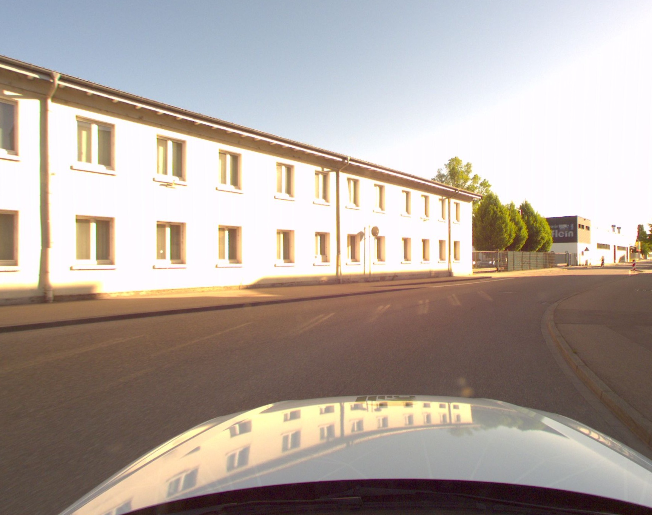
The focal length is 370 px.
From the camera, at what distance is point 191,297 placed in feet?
43.0

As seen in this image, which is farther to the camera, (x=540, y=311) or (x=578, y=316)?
(x=540, y=311)

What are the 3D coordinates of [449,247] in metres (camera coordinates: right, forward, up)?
(9.53, 26.82, 0.72)

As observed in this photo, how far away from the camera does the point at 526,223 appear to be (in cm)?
4002

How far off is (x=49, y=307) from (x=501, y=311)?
1240 centimetres

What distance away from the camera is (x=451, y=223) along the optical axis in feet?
88.7

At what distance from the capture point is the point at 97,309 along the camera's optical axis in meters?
10.5

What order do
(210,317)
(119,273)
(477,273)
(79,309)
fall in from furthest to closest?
(477,273), (119,273), (79,309), (210,317)

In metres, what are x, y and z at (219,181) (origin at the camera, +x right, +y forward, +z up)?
(-4.15, 15.71, 3.03)

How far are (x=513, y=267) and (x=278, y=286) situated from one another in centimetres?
3007

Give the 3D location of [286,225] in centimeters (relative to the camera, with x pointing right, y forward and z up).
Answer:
(-164, 1732, 146)

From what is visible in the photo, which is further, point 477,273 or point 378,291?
point 477,273

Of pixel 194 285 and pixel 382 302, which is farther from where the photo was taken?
pixel 194 285

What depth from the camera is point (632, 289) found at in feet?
46.0

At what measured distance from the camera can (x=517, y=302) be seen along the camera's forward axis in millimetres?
11873

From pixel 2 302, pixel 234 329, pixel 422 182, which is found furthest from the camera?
pixel 422 182

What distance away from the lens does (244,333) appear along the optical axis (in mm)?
7615

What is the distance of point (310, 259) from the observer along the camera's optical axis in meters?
18.2

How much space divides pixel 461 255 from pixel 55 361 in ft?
87.6

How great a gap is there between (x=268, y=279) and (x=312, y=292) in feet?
9.42

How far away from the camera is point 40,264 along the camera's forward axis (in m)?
11.9

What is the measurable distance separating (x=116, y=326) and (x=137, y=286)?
5.22 meters

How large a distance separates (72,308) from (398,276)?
16.3 m
